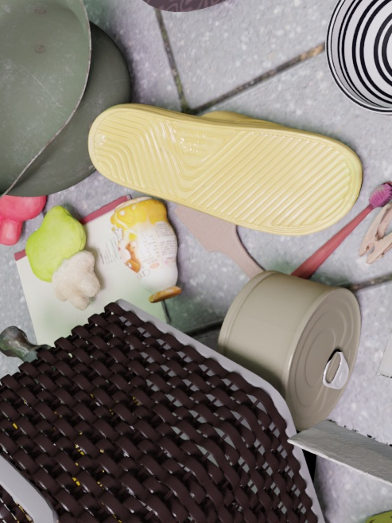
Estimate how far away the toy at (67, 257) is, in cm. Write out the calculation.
Edge pixels: (36, 229), (99, 292)
Physical size across the line of sight ≈ 10.2 cm
Size in pixels = √((99 − 36)² + (292 − 229)²) = 89 px
Focal length ≈ 730 px
Depth = focal length × physical size / size in pixels = 730 × 10.2 / 89 = 83.7 cm
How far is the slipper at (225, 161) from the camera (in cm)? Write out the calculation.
Edge pixels: (88, 130), (358, 198)
Physical size across the line of sight ≈ 26.7 cm
Size in pixels = √((358 − 88)² + (198 − 130)²) = 278 px
Depth = focal length × physical size / size in pixels = 730 × 26.7 / 278 = 70.1 cm
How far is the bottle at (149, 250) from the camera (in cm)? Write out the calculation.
Edge pixels: (135, 199), (163, 300)
Physical size across the line of sight ≈ 11.2 cm
Size in pixels = √((163 − 135)² + (300 − 199)²) = 105 px
Depth = focal length × physical size / size in pixels = 730 × 11.2 / 105 = 77.9 cm
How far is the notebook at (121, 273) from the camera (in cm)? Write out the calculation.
Edge pixels: (20, 283), (177, 253)
Physical size across the line of sight ≈ 18.9 cm
Size in pixels = √((177 − 20)² + (283 − 253)²) = 160 px
Depth = focal length × physical size / size in pixels = 730 × 18.9 / 160 = 86.2 cm
